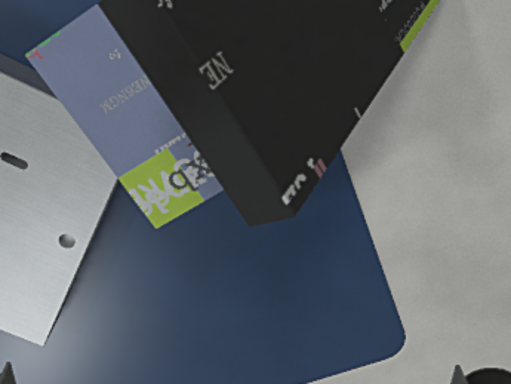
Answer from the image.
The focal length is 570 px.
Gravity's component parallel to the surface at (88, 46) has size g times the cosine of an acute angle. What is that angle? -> 90 deg
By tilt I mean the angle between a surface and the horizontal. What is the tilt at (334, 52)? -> 57 deg
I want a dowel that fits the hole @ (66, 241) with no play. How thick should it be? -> 8 millimeters
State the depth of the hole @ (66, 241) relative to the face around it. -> 3 millimeters
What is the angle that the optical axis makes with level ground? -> 68 deg
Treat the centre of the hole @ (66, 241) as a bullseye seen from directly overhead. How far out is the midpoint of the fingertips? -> 92 millimeters
